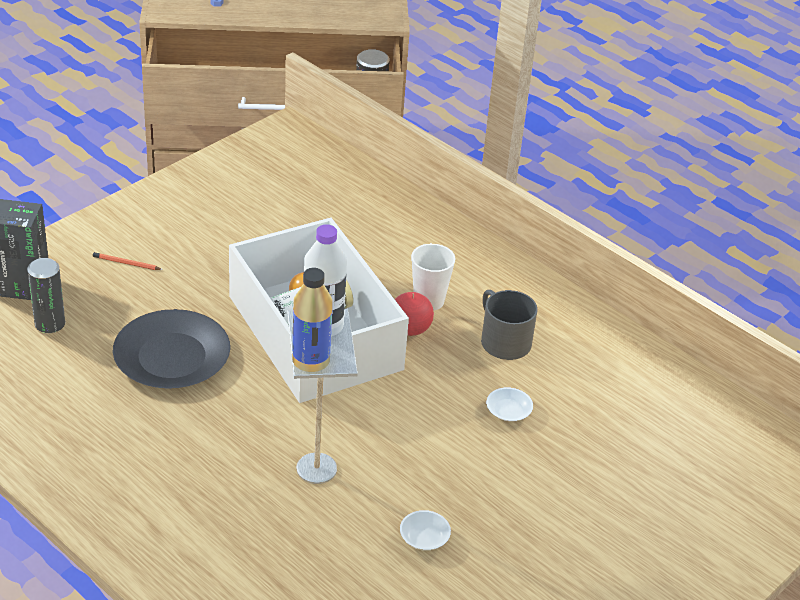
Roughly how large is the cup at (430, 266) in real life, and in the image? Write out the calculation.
Physical size ≈ 9.7 cm
Edge pixels: (424, 294), (436, 244)
Size in pixels = √((436 - 424)² + (294 - 244)²) = 51 px
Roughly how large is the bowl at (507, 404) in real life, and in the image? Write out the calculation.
Physical size ≈ 7.6 cm
Edge pixels: (487, 404), (532, 404)
Size in pixels = 532 - 487 = 45 px
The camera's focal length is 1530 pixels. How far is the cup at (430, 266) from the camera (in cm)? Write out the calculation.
Distance from the camera = focal length · physical size / size in pixels = 1530 · 9.7 / 51 = 291.0 cm
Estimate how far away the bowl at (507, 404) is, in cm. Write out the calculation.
Distance from the camera = focal length · physical size / size in pixels = 1530 · 7.6 / 45 = 258.4 cm
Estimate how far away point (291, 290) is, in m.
2.672
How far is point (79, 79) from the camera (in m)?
4.741
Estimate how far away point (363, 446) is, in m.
2.511
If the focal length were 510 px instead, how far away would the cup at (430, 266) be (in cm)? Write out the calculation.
Distance from the camera = focal length · physical size / size in pixels = 510 · 9.7 / 51 = 97.0 cm
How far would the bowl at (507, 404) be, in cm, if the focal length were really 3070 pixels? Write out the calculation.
Distance from the camera = focal length · physical size / size in pixels = 3070 · 7.6 / 45 = 518.5 cm
